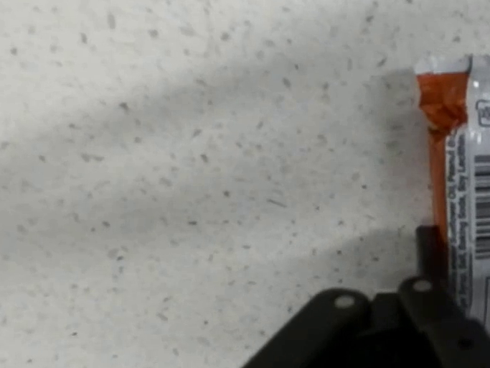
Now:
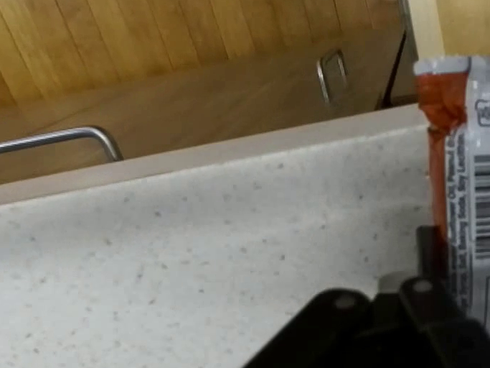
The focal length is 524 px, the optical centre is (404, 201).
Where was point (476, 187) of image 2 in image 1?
moved
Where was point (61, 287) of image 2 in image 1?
[250, 46]
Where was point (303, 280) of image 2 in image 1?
out of view
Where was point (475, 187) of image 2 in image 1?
moved
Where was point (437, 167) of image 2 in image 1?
on the gripper
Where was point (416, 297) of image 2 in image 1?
on the gripper
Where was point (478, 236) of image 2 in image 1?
moved
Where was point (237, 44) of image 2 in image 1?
out of view
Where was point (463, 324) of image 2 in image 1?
on the gripper
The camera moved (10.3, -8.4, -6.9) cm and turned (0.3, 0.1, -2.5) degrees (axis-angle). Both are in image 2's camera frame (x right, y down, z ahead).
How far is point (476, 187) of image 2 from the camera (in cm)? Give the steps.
In image 1: it moved, so can't triangulate
Depth by eye: about 14.3 cm
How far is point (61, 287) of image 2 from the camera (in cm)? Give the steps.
In image 1: (250, 46)
Lens distortion: small
Corrected for the turn = (250, 46) rotated by (-0.3, -0.1, 2.5) degrees = (256, 42)
Shift in y = 42 - 287 = -245 px
Pixels from centre = 42 - 201 = -159 px
Depth = (focal length * move down - pixels from centre * move ahead) / shift = (524 * (-8.4) - (-159) * (-6.9)) / (-245) = (-4401.6 - 1097.1) / (-245) = -5498.7 / (-245) = 22.4 cm
